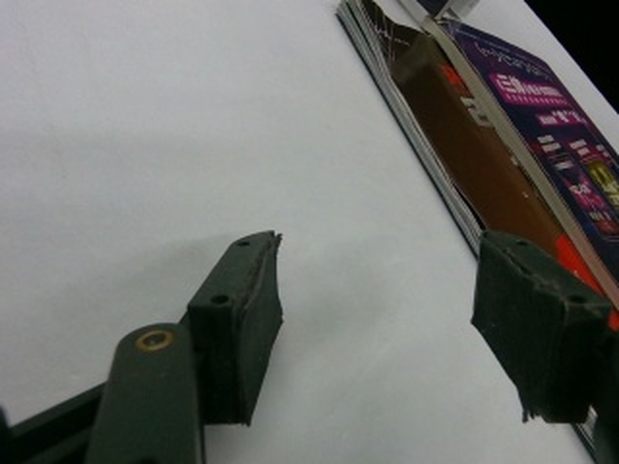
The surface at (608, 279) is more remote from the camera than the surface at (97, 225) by 10 cm.
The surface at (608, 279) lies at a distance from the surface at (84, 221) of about 24 cm.
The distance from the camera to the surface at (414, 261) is 16 cm.
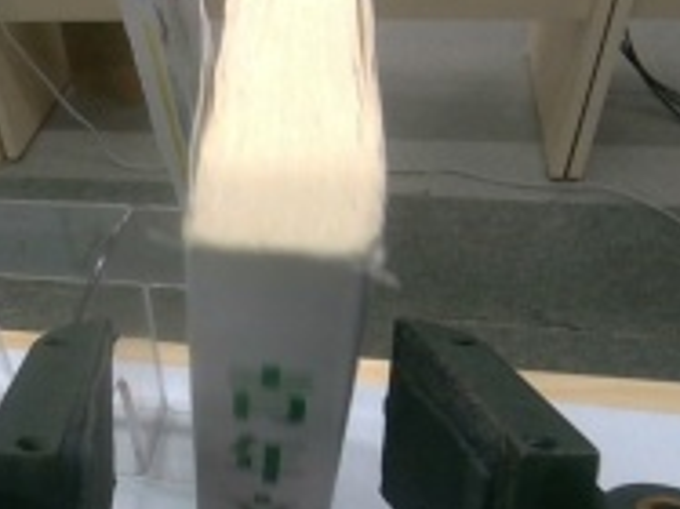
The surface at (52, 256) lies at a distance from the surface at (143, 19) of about 14 cm.
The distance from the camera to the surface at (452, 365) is 9 cm.
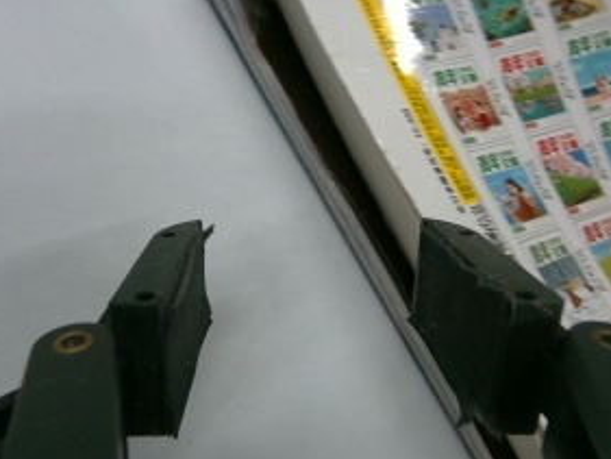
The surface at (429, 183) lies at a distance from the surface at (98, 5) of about 15 cm.
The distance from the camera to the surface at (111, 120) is 15 cm.
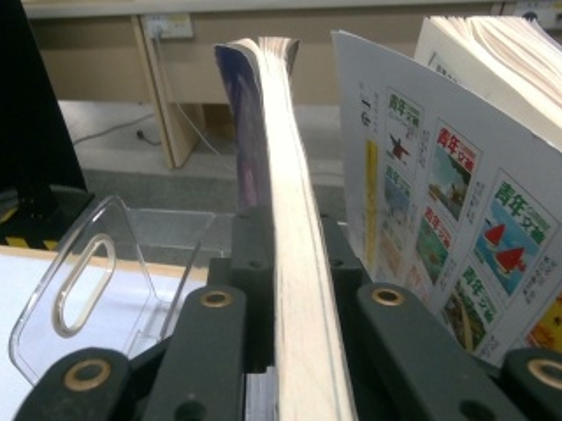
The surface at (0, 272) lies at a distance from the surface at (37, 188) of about 116 cm.
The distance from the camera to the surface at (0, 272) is 42 cm.
